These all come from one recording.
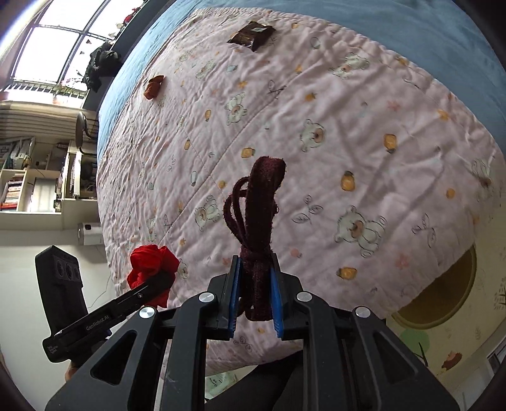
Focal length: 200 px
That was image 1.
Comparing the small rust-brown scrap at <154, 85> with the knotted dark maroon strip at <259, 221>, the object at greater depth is the small rust-brown scrap.
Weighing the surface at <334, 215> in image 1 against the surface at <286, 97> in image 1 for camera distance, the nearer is the surface at <334, 215> in image 1.
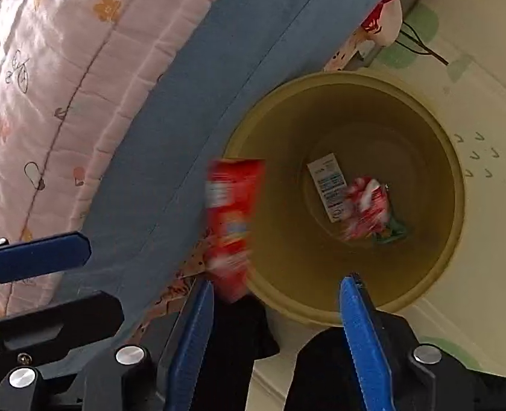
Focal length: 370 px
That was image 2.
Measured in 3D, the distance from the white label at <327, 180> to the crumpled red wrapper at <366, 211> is eight centimetres.
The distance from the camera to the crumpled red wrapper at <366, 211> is fifty-nine centimetres.
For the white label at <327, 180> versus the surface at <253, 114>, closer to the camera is the surface at <253, 114>.
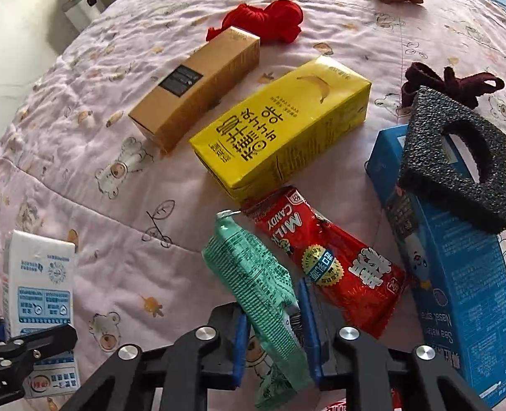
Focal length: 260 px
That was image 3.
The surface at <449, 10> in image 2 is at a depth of fifty-two centimetres.
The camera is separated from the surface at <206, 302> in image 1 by seven centimetres.
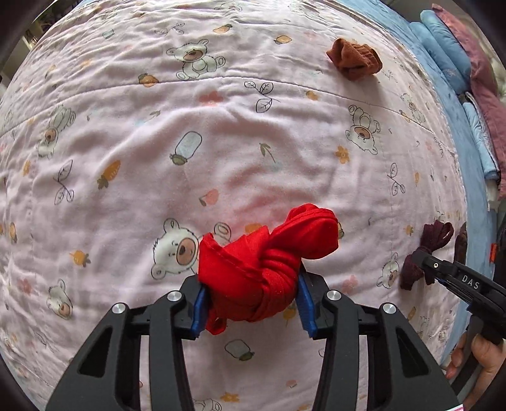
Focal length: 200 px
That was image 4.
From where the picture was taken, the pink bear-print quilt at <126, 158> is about twelve centimetres away.
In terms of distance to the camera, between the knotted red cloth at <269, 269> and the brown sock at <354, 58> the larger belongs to the brown sock.
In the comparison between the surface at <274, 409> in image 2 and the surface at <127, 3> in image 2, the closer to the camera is the surface at <127, 3> in image 2.
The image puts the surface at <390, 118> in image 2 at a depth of fifty-two centimetres.
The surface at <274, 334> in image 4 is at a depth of thirteen centimetres.
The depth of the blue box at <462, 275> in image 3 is nine centimetres.
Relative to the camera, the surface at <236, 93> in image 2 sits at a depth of thirty-three centimetres.
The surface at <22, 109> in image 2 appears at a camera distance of twenty-two centimetres.
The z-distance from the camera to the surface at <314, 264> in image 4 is fourteen centimetres.
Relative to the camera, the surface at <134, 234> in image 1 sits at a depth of forty-seven centimetres.
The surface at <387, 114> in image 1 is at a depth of sixteen centimetres.
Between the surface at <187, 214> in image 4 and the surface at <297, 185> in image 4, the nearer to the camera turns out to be the surface at <187, 214> in image 4.
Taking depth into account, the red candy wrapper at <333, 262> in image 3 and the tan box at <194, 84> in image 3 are sixteen centimetres apart.
